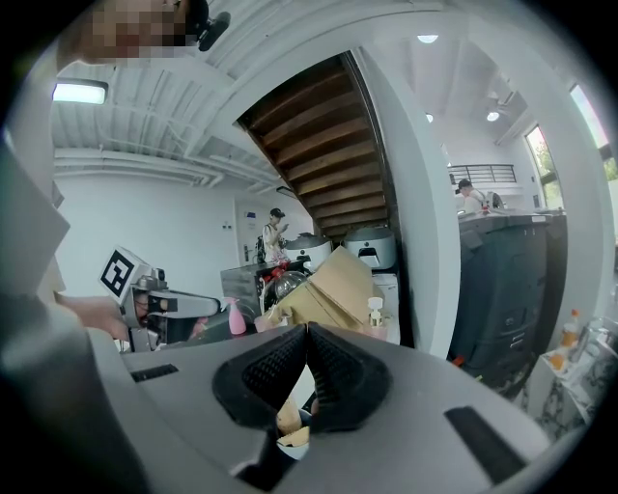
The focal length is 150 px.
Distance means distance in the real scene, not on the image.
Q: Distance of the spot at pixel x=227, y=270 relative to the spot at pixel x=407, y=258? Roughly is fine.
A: The straight-line distance between the spot at pixel x=407, y=258 and the spot at pixel x=227, y=270 is 196 centimeters.
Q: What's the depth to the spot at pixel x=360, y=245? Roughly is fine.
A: From the viewpoint of this photo, the spot at pixel x=360, y=245 is 143 centimeters away.
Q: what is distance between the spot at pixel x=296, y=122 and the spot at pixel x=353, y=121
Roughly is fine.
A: The vector from the spot at pixel x=296, y=122 to the spot at pixel x=353, y=121 has a length of 62 centimeters.
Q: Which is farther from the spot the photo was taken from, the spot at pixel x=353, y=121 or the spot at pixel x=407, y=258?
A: From the camera's viewpoint, the farther of the spot at pixel x=353, y=121 and the spot at pixel x=407, y=258 is the spot at pixel x=407, y=258.
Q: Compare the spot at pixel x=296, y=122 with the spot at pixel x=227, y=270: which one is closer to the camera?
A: Between the spot at pixel x=296, y=122 and the spot at pixel x=227, y=270, the lens is nearest to the spot at pixel x=227, y=270.
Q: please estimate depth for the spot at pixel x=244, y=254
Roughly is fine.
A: Relative to the camera, the spot at pixel x=244, y=254 sits at a depth of 274 centimeters.
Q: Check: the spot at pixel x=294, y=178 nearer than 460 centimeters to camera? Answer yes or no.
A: yes
